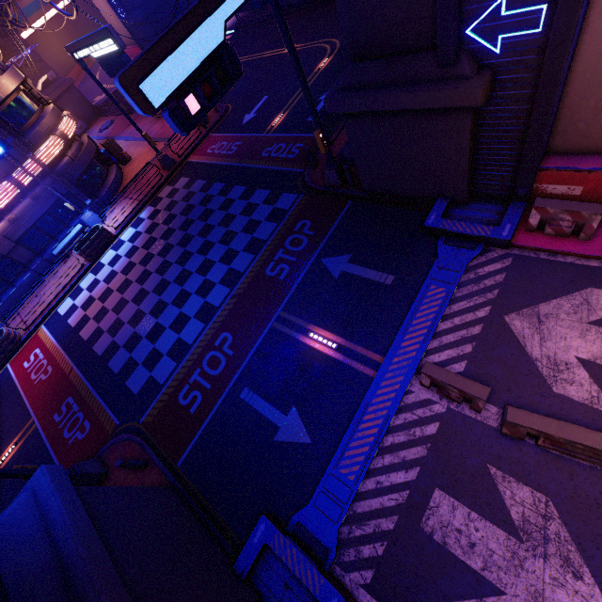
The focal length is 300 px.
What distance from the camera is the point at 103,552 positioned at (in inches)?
205

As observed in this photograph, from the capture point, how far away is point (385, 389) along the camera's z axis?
828 centimetres

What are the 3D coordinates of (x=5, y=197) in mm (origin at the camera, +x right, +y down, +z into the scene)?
(-16754, -5886, 17047)

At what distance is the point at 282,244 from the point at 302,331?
4.39m

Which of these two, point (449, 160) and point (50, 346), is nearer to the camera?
point (449, 160)

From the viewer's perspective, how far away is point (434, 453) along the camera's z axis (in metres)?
7.21

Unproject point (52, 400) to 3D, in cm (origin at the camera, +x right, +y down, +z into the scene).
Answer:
(-1133, 452, 1371)

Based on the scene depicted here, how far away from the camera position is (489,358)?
25.4ft

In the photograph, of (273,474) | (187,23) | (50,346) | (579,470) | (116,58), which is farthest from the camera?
(50,346)

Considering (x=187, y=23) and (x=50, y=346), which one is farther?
(x=50, y=346)

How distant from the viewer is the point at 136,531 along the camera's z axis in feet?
21.4

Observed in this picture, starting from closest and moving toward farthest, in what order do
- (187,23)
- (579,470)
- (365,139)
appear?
(579,470) → (187,23) → (365,139)

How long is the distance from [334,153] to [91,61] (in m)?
77.6

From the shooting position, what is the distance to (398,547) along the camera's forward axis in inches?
261

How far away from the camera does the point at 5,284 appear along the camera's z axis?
1938cm

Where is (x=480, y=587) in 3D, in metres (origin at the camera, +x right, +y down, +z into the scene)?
(3.50, 5.59, 5.88)

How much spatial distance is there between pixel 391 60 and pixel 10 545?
42.6 ft

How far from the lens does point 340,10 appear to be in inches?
300

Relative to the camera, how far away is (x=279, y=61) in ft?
75.5

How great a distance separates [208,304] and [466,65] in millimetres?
11212

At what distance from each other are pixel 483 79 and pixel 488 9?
1.18 m

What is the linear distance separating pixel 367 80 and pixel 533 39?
3.76 meters

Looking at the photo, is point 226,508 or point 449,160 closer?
point 226,508
